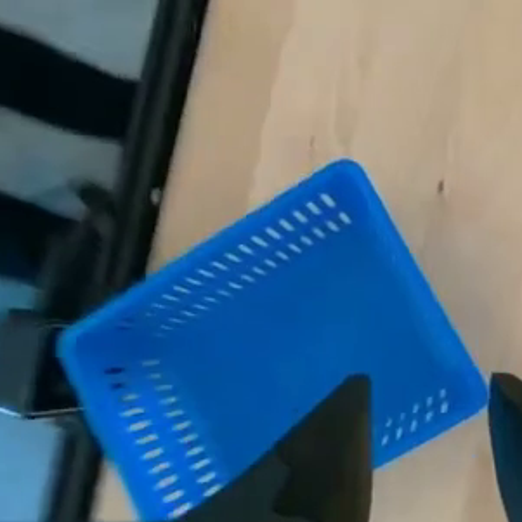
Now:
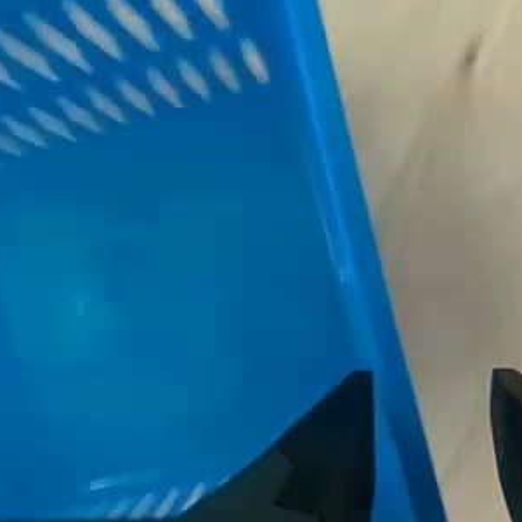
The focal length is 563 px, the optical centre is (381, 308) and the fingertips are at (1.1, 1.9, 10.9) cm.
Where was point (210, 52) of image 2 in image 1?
[325, 221]
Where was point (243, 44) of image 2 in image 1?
[340, 213]
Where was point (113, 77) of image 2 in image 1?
[274, 250]
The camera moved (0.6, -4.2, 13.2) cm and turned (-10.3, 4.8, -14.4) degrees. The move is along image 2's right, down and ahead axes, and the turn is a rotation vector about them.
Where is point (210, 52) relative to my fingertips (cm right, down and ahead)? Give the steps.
In image 1: (325, 221)
Lens distortion: small
Corrected for the turn = (325, 221) rotated by (10.3, -4.8, 14.4) degrees = (311, 94)
Shift in x = 311 - 210 = 101 px
Pixels from centre = 311 - 381 = -70 px
Depth = (focal length * move right - pixels from centre * move ahead) / shift = (563 * 0.6 - (-70) * 13.2) / 101 = (337.8 - (-924)) / 101 = 1261.8 / 101 = 12.5 cm
Right of the camera = (x - centre x) * depth / focal length = (210 - 381) * 12.5 / 563 = -3.8 cm
Down from the camera = (y - centre y) * depth / focal length = (52 - 308) * 12.5 / 563 = -5.7 cm
Offset = (right, down, depth) - fingertips = (-3.8, -5.7, 12.5) - (1.1, 1.9, 10.9) = (-4.9, -7.6, 1.6) cm
Between the fingers? no
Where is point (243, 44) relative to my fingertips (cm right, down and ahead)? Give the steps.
In image 1: (340, 213)
Lens distortion: small
Corrected for the turn = (340, 213) rotated by (10.3, -4.8, 14.4) degrees = (329, 90)
Shift in x = 329 - 243 = 86 px
Pixels from centre = 329 - 381 = -52 px
Depth = (focal length * move right - pixels from centre * move ahead) / shift = (563 * 0.6 - (-52) * 13.2) / 86 = (337.8 - (-686.4)) / 86 = 1024.2 / 86 = 11.9 cm
Right of the camera = (x - centre x) * depth / focal length = (243 - 381) * 11.9 / 563 = -2.9 cm
Down from the camera = (y - centre y) * depth / focal length = (44 - 308) * 11.9 / 563 = -5.6 cm
Offset = (right, down, depth) - fingertips = (-2.9, -5.6, 11.9) - (1.1, 1.9, 10.9) = (-4.0, -7.5, 1.0) cm
Between the fingers? no
